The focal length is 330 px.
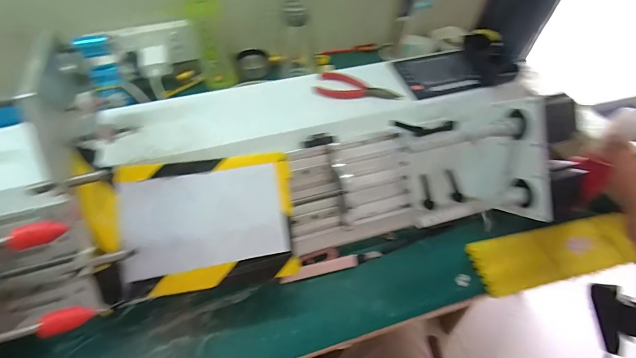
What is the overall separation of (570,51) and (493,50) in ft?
7.229

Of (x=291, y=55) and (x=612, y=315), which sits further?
(x=291, y=55)

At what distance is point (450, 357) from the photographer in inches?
43.29

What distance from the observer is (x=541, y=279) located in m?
0.453

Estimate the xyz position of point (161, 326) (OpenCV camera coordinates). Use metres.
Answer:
(-0.196, 0.184, 0.412)

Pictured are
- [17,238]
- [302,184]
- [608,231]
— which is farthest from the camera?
[608,231]

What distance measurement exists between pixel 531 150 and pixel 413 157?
13.4 centimetres

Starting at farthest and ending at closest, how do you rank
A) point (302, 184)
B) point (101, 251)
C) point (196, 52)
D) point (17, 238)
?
point (196, 52) → point (302, 184) → point (101, 251) → point (17, 238)

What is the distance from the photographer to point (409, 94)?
48.2cm

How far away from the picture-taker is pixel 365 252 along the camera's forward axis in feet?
1.533

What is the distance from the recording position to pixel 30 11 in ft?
2.529

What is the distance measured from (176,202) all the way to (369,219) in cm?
24.4

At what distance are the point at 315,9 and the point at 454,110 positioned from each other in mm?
409

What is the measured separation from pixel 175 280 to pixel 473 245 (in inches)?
16.02

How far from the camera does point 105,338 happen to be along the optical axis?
0.401 m

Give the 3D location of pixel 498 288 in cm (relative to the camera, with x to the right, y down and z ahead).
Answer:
(24.1, 14.6, 43.9)

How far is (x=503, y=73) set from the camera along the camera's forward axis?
0.484m

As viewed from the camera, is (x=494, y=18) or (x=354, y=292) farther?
(x=494, y=18)

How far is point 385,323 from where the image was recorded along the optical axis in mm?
420

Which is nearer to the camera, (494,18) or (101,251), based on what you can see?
(101,251)

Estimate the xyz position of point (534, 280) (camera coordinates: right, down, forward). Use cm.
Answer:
(29.7, 13.9, 45.1)

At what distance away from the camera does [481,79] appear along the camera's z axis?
497 millimetres

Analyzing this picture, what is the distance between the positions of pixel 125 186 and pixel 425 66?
458mm
